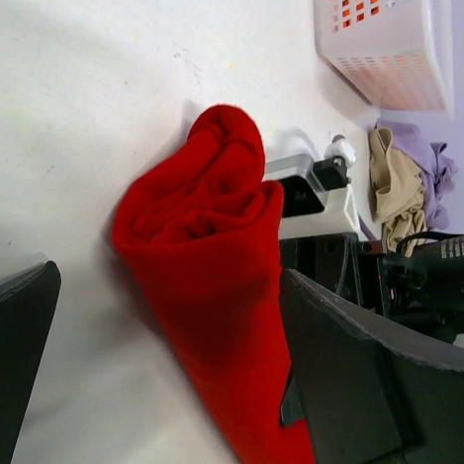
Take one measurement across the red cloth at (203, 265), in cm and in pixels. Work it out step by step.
Real size: about 16.4 cm
Edges: (188, 137), (223, 434)
Apparent size = sqrt((223 - 188)^2 + (434 - 137)^2) = 299 px
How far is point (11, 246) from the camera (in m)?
0.141
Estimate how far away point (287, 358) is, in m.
0.198
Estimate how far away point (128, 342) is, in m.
0.186
